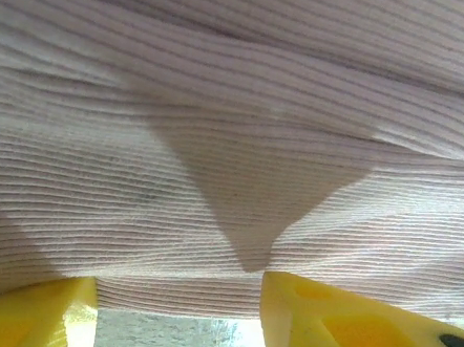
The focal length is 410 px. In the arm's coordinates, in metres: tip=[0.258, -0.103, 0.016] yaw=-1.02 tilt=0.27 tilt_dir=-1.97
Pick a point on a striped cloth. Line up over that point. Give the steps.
Striped cloth: at (172, 94)
Going straight down, the gripper lands at: (176, 286)
Error right in the picture ≈ 0.000 m
Error up in the picture ≈ 0.052 m
Picture right, in the arm's axes = (cos(yaw), sin(yaw)) = (cos(-1.02), sin(-1.02)) = (0.523, -0.852)
Picture up, in the arm's axes = (-sin(yaw), cos(yaw)) = (0.852, 0.523)
Move = error right × picture right + error up × picture up = 0.000 × (0.523, -0.852) + 0.052 × (0.852, 0.523) = (0.044, 0.027) m
Target = tip + move = (0.258, -0.103) + (0.044, 0.027) = (0.302, -0.076) m
Distance to move = √(0.044² + 0.027²) = 0.052 m
Lined up before the move (within 0.02 m)? 0.052 ≥ 0.02, so no
